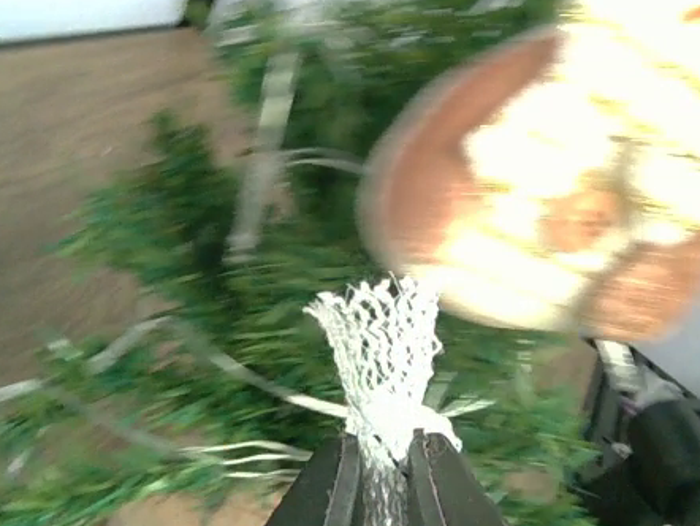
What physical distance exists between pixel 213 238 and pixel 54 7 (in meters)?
0.641

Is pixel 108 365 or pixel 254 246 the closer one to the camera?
pixel 254 246

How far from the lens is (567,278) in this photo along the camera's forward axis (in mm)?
140

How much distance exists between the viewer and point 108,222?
0.647 feet

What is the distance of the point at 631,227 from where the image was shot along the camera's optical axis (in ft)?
0.430

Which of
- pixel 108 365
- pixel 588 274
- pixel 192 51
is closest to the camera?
pixel 588 274

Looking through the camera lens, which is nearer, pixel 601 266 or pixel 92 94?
pixel 601 266

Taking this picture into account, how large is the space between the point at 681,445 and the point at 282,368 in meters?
0.378

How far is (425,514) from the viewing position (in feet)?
0.229

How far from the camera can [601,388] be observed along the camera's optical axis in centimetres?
71.1

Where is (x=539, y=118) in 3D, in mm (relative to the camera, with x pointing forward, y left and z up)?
(122, -38, 29)

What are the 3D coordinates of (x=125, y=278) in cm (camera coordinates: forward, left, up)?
(51.2, 18.1, -1.2)

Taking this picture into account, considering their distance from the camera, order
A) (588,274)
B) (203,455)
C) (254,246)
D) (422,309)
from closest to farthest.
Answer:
1. (422,309)
2. (588,274)
3. (254,246)
4. (203,455)

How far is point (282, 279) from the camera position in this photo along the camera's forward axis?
0.169m

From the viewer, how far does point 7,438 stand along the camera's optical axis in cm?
19.7

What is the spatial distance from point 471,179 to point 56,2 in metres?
0.745

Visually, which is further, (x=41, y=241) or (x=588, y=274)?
(x=41, y=241)

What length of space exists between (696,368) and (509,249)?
0.786m

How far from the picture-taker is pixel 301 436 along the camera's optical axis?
263mm

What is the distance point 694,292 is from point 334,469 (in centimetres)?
10.2

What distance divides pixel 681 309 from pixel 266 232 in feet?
0.347

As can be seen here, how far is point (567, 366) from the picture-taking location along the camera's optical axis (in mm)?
715

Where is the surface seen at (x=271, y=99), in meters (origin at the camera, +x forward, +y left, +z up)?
(0.164, 0.021, 0.043)
